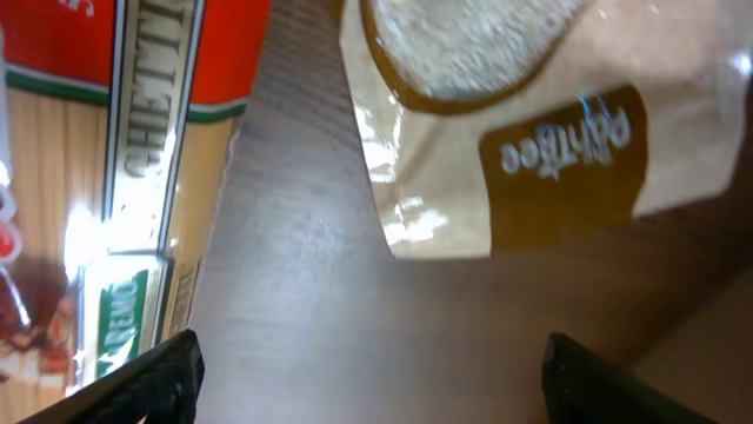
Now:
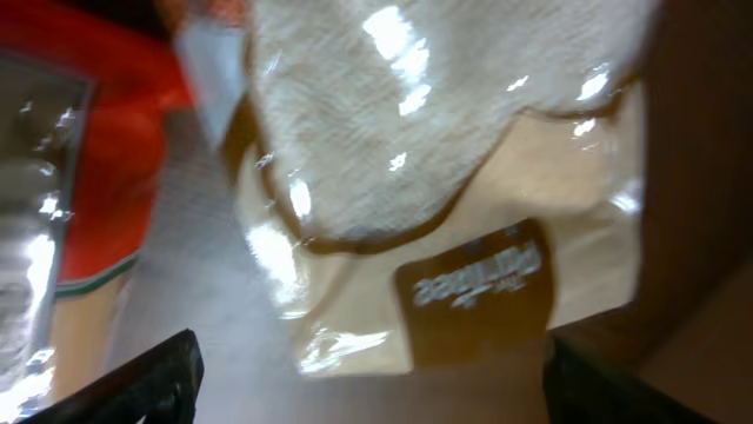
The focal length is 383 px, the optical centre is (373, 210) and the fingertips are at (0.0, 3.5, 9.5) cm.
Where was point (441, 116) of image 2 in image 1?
out of view
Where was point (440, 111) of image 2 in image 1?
out of view
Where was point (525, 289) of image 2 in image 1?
[612, 162]
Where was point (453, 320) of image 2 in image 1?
[536, 194]
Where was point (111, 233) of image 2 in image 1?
[230, 64]
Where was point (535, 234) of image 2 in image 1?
[626, 101]
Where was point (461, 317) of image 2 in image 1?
[545, 190]
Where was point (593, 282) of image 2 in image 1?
[689, 160]
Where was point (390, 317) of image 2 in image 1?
[474, 186]
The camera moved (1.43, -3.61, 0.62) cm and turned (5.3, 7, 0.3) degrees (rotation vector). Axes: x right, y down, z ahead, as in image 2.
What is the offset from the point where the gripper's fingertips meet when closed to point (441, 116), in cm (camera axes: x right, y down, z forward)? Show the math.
Same point in image 1: out of view, so can't triangulate
Depth ≈ 11.5 cm
Right of the camera = (x - centre x) · depth / focal length = (441 - 373) · 11.5 / 383 = 2.0 cm
Down from the camera = (y - centre y) · depth / focal length = (116 - 210) · 11.5 / 383 = -2.8 cm
From the fingertips = (right, down, depth) - fingertips = (2.0, -2.8, 11.5) - (0.0, 3.5, 9.5) = (2.0, -6.3, 2.0) cm
Is that point where the fingertips would close? no
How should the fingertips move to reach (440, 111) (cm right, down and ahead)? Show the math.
Same point in image 1: out of view, so can't triangulate
Depth ≈ 11.4 cm
Right of the camera = (x - centre x) · depth / focal length = (440 - 373) · 11.4 / 383 = 2.0 cm
Down from the camera = (y - centre y) · depth / focal length = (111 - 210) · 11.4 / 383 = -2.9 cm
From the fingertips = (right, down, depth) - fingertips = (2.0, -2.9, 11.4) - (0.0, 3.5, 9.5) = (2.0, -6.4, 1.9) cm
Is that point where the fingertips would close? no
